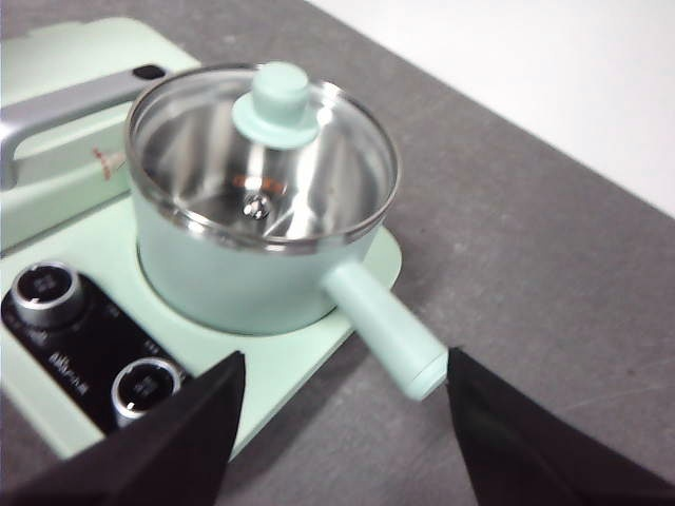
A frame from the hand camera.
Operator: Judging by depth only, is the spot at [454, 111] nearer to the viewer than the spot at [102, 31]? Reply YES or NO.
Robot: NO.
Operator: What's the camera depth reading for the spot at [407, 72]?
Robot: About 69.7 cm.
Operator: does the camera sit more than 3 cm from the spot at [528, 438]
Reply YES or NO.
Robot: YES.
